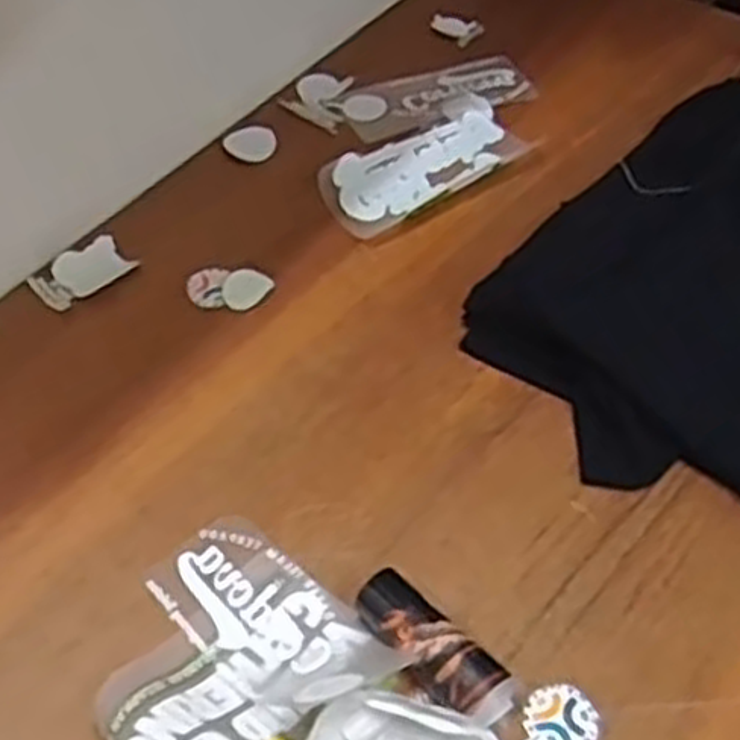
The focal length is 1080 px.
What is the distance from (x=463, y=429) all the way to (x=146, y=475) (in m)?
0.293

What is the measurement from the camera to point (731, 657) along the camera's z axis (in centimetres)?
86.1

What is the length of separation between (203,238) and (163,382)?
0.647 ft

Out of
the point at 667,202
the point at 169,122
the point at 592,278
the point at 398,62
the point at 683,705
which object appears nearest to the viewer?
the point at 683,705

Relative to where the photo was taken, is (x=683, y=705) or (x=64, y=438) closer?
(x=683, y=705)

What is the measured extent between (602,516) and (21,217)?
0.682 meters

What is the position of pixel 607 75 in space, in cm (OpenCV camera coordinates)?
(30.6, -38.1, 140.0)

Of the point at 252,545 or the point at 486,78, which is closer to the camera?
the point at 252,545

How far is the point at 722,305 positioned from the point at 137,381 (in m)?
0.566

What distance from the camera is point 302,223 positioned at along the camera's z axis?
1184mm

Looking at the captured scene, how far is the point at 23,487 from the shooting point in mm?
970

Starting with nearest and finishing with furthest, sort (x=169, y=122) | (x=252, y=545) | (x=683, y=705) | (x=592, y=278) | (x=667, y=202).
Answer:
(x=683, y=705) < (x=252, y=545) < (x=592, y=278) < (x=667, y=202) < (x=169, y=122)

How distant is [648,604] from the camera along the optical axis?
2.941ft

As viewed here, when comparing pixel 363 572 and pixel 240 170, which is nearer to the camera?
pixel 363 572

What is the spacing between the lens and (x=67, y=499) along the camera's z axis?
0.957 metres

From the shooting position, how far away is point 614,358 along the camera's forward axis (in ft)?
3.278

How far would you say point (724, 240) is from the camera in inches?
43.40

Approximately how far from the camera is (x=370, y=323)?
42.84 inches

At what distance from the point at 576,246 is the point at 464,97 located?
370 mm

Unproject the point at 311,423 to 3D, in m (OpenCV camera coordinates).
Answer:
(-0.055, 0.050, 1.005)

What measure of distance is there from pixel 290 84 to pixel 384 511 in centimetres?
67.1

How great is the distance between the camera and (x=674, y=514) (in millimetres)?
948

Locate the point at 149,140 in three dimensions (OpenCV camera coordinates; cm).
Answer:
(-25.6, -26.7, 124.8)
